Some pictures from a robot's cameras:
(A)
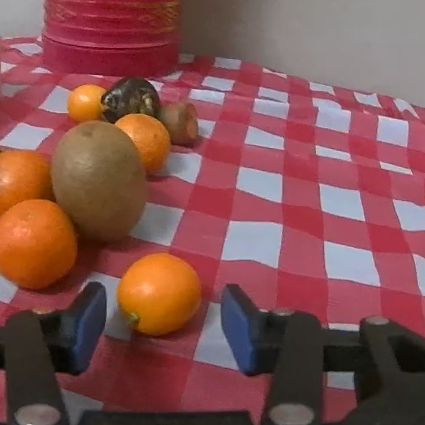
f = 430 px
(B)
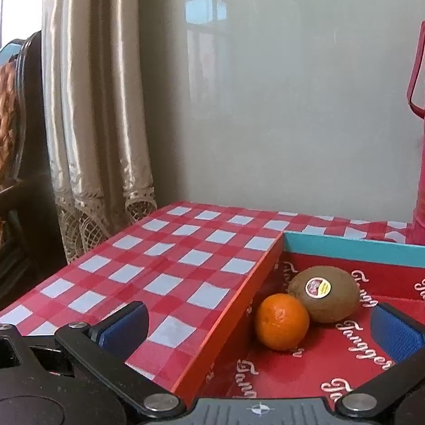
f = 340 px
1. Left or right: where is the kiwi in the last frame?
right
